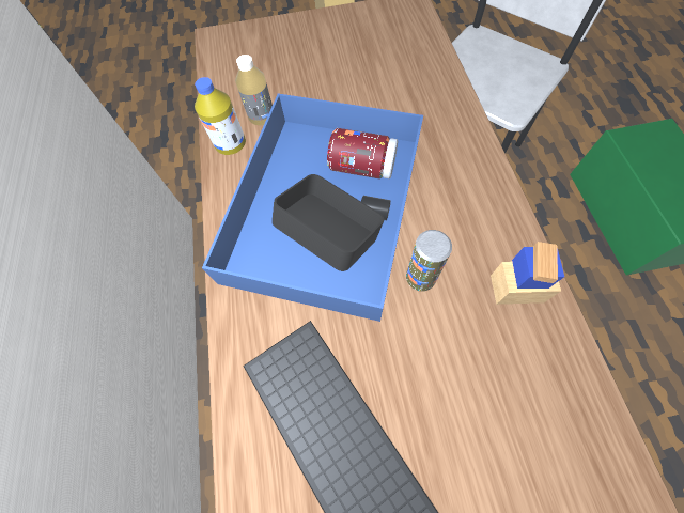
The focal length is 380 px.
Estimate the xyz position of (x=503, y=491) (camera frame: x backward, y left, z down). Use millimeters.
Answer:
(-530, -229, 331)

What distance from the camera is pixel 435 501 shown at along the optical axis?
52.9cm

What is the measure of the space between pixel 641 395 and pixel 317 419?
1.406 metres

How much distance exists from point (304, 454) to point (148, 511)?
728 millimetres

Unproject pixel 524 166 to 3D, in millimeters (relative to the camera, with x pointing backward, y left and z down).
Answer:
(-1810, -878, -435)

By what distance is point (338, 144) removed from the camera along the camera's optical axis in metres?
0.701

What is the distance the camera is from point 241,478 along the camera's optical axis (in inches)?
21.69

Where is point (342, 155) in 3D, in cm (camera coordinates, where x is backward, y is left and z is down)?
(-70.4, -0.1, -18.9)

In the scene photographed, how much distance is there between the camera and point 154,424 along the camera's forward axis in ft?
3.573

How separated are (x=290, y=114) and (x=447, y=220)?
40.5cm

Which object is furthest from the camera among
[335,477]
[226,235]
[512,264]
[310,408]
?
[226,235]

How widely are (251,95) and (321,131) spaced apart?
0.520ft

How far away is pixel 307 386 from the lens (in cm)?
58.5

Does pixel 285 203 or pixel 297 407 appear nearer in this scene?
pixel 297 407

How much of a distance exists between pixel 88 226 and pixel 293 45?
2.278 feet

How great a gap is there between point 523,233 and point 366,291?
0.314 meters

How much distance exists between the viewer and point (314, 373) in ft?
1.943

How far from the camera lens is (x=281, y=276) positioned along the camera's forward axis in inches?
26.74

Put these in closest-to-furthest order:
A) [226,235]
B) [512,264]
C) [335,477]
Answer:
[335,477] < [512,264] < [226,235]

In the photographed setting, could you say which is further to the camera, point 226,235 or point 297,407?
point 226,235

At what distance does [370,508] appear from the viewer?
1.687ft

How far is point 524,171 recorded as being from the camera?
70.75 inches

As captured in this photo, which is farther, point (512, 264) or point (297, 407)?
point (512, 264)
